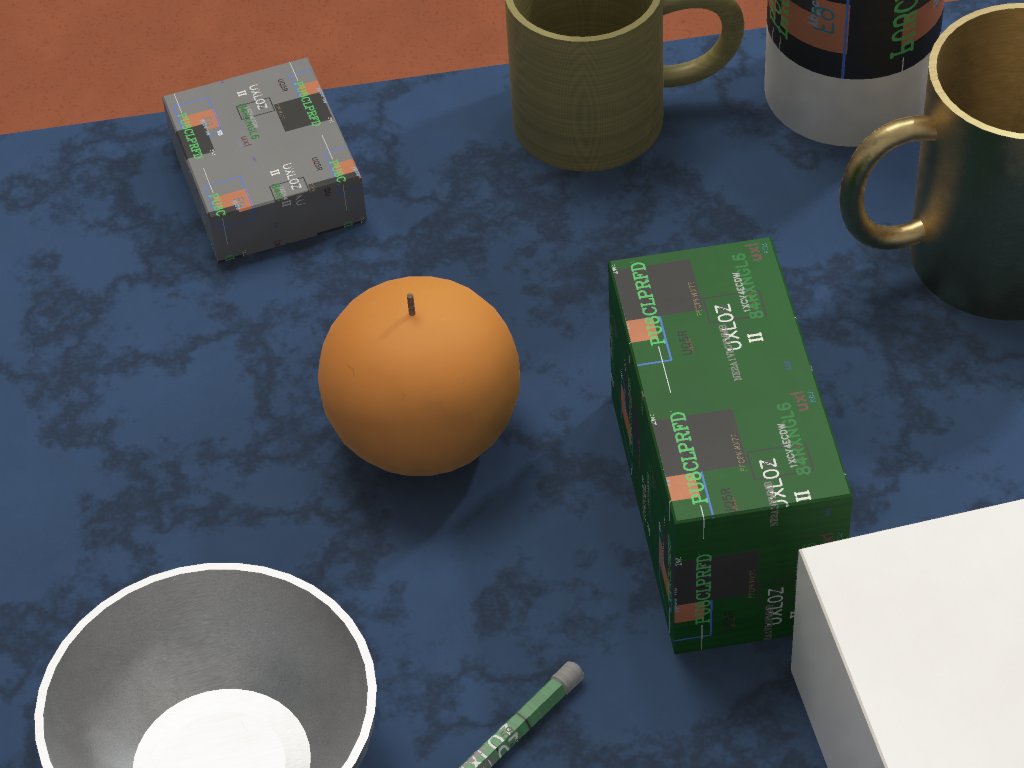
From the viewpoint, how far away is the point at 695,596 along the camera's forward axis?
3.002 feet

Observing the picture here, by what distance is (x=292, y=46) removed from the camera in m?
2.207

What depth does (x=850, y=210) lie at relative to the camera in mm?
1015

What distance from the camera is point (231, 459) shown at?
101.3cm

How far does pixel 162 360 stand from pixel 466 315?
154 mm

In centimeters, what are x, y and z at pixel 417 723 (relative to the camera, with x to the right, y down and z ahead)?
(-3.5, 12.5, 92.8)

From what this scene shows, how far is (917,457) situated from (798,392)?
103 mm

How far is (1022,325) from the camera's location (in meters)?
1.039

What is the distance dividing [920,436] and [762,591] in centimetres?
12.3

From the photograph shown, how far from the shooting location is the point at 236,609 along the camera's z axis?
0.931 metres

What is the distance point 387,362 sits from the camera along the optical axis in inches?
37.50

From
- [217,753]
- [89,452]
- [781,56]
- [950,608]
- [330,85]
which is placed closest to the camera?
[950,608]

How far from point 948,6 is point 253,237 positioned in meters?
0.344

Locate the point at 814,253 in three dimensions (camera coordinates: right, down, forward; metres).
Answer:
(0.128, -0.055, 1.071)

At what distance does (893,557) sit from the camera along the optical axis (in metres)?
0.872

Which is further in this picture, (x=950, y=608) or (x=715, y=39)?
(x=715, y=39)

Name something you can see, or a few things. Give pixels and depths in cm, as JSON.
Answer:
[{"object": "box", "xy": [722, 438], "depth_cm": 90.3}]

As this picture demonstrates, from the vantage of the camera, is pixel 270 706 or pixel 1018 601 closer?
pixel 1018 601
